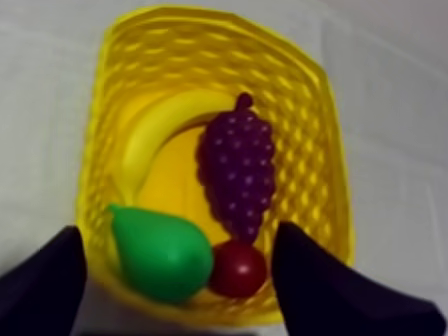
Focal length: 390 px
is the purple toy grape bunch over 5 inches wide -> No
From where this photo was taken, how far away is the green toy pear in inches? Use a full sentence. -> Looking through the camera, the green toy pear is about 7.9 inches away.
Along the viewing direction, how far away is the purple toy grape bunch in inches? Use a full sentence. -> Looking through the camera, the purple toy grape bunch is about 12.1 inches away.
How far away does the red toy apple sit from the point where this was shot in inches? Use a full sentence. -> In this image, the depth of the red toy apple is roughly 10.9 inches.
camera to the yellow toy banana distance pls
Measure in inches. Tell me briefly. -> The yellow toy banana sits 12.0 inches from the camera.
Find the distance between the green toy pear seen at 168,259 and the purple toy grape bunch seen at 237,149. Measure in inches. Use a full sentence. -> distance from the green toy pear seen at 168,259 to the purple toy grape bunch seen at 237,149 is roughly 5.2 inches
